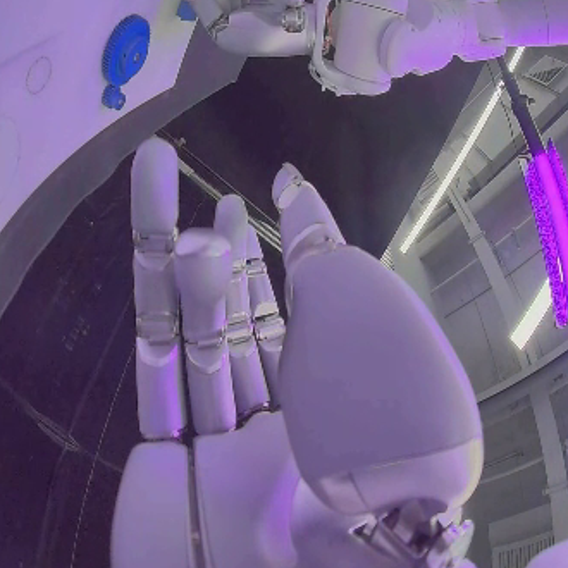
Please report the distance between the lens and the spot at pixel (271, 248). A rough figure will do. 1.07 meters
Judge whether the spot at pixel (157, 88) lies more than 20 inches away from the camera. no
